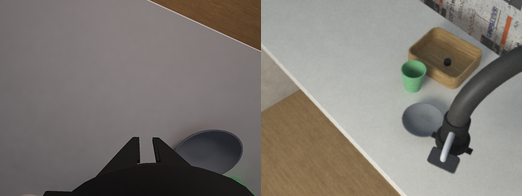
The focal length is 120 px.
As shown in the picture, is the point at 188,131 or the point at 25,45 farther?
the point at 188,131

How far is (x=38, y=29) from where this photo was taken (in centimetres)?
17.9

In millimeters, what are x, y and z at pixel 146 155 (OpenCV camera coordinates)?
(35, 126, 273)

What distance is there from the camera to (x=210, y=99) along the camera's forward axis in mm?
217

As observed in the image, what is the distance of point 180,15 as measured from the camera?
0.169 m

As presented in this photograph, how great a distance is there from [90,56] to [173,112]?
172 mm

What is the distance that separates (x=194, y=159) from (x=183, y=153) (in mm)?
31

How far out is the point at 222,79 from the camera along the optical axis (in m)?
0.203

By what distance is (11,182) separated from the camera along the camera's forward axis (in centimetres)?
31.9

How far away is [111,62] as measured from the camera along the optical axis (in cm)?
19.6

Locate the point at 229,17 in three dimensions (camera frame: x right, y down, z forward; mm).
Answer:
(708, -575, 884)

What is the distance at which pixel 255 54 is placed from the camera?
0.614 ft

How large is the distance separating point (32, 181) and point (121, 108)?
12.39 inches

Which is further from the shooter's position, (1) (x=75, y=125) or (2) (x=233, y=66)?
(1) (x=75, y=125)

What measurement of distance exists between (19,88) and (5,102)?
0.148 ft

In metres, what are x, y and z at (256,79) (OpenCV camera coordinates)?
(0.206, -0.031, 0.202)

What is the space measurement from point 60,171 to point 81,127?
0.479 ft

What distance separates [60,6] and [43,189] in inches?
16.42

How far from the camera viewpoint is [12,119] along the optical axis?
0.242m

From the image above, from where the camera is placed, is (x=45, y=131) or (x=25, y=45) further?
(x=45, y=131)

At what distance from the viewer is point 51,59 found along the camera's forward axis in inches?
7.71
